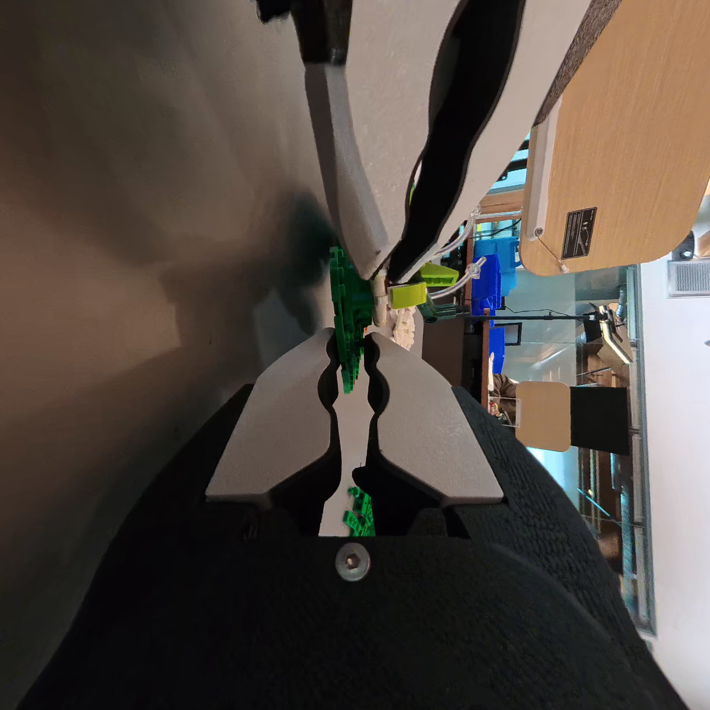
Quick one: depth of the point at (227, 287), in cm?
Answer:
11.4
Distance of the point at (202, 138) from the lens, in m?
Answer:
0.101
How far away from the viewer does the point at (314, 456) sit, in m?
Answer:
0.072
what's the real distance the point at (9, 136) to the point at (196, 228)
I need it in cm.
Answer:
4.4
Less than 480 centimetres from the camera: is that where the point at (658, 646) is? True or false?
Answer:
true
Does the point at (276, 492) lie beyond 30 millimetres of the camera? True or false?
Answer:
true
